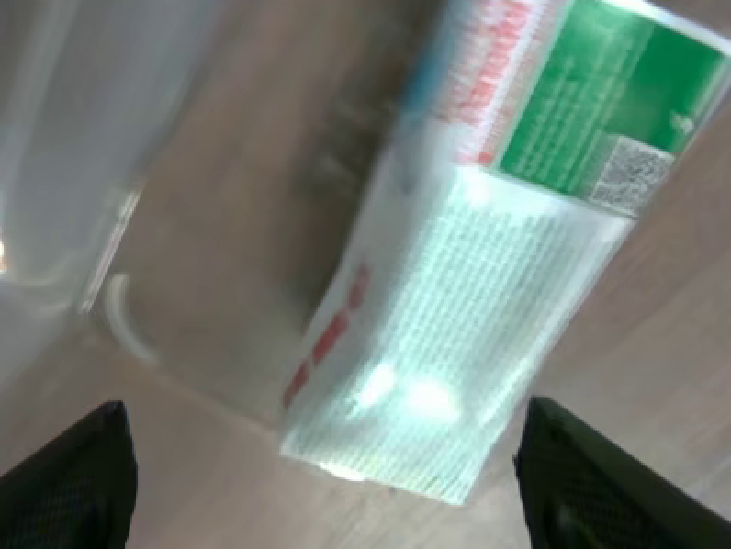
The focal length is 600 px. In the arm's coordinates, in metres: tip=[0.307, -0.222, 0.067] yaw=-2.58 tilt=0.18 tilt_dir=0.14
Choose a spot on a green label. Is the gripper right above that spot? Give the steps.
Green label: at (627, 83)
Where the gripper would land: (375, 241)
Error right in the image ≈ 0.048 m
Error up in the image ≈ 0.050 m
Image right, in the arm's axes = (cos(yaw), sin(yaw)) = (cos(-2.58), sin(-2.58)) = (-0.846, -0.533)
Image up, in the arm's axes = (-sin(yaw), cos(yaw)) = (0.533, -0.846)
Move = error right × image right + error up × image up = 0.048 × (-0.846, -0.533) + 0.050 × (0.533, -0.846) = (-0.014, -0.068) m
Goal = tip + move = (0.307, -0.222) + (-0.014, -0.068) = (0.293, -0.290) m
Length of the move = √((-0.014)² + (-0.068)²) = 0.069 m
Lined up (within 0.02 m)? 0.069 ≥ 0.02, so no
